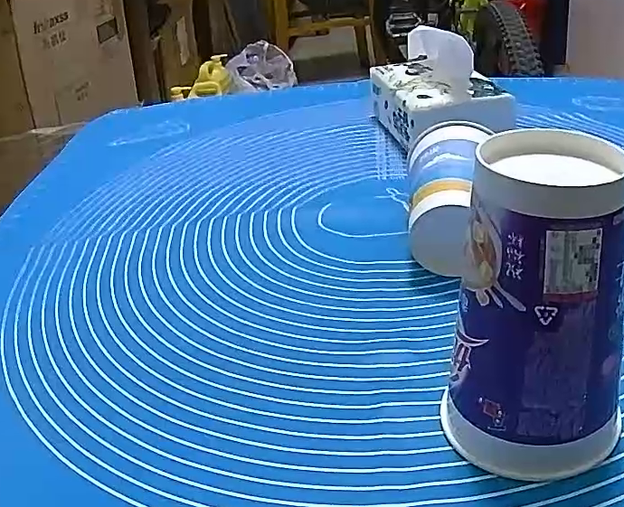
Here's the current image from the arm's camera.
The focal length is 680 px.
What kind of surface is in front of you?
It's a bright blue surface printed with white curved lines.
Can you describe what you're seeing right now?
I see one cup standing and another lying on its side on a blue surface, with a tissue box behind them and cardboard boxes and a wheel in the background.
Tell me the distance from the viewpoint to the purple cup at pixel (538, 318). I need it in cm. A rough figure will do. Just the number.
22
In three-dimensional space, how far apart are point (526, 170) and the purple cup at pixel (538, 318) (cm)? A rough figure will do. Just the number.
5
Who is nearer to the camera, the blue mat at pixel (117, 372) or the tissue box at pixel (433, 96)?
blue mat
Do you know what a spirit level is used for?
It's used to check whether a surface is perfectly horizontal or vertical.
Compute the norm of the vector from the blue mat at pixel (117, 372) to the blue-and-white cup at pixel (442, 191). I need it in cm. A rough figure will do. Just the number.
20
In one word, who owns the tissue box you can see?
Unknown
